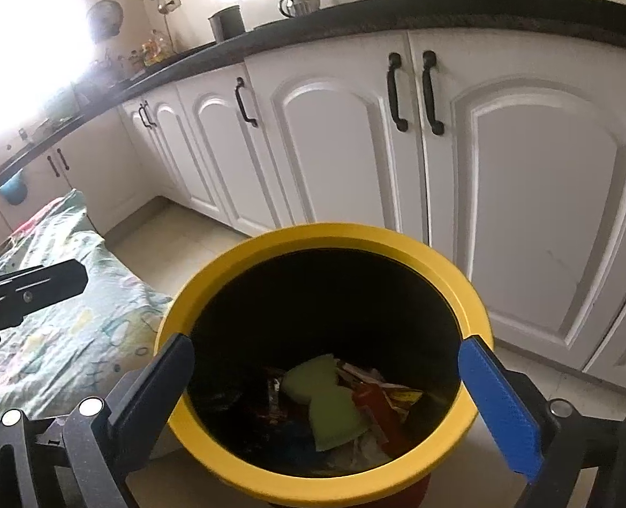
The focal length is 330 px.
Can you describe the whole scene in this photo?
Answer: A round bin with a yellow rim stands open on a tiled kitchen floor, with some rubbish inside it. Behind it are white cabinets with black handles under a dark countertop, and a patterned fabric-covered surface is on the left. Dark gripper parts reach in from the edges, and bright light comes from the upper left.
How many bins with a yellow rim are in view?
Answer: One
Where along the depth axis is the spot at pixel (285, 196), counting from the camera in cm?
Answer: 84.6cm
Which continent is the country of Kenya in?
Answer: Kenya is in Africa.
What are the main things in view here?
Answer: Bin, rubbish, cabinets, countertop, patterned fabric, tiled floor, gripper
